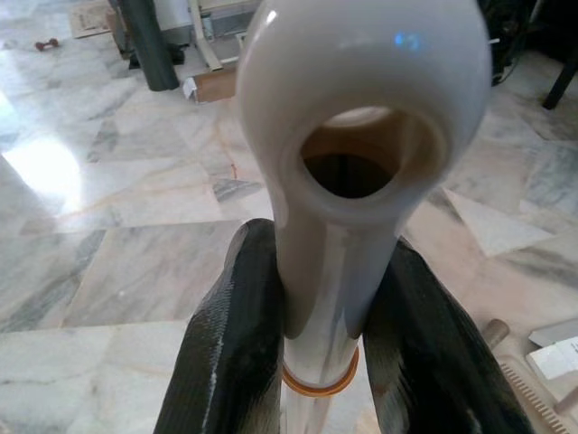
Input: the camera and the point at [500, 307] more than 1300 mm apart?
Output: no
Input: Checking: how far is the point at [211, 296] from my camera right now? Measure in mm.
Output: 73 mm
Input: What's the depth to the point at [89, 259]? Measure in mm.
Output: 1006 mm
Input: what is distance between the point at [89, 259] and the point at [211, 296]
Measure in mm.
Output: 1087 mm
Input: The point at [349, 285] and the point at [544, 200]: which of them is farther from the lens?
Output: the point at [544, 200]
Input: Could you estimate how far the point at [140, 221] is from the camera? Measure in mm.
Output: 1091 mm
Input: Estimate depth: the point at [80, 221]. Measure in mm.
Output: 1101 mm
Input: I'd like to know the distance between the point at [544, 200] and the point at [140, 221]. Measure in mm.
Output: 1198 mm
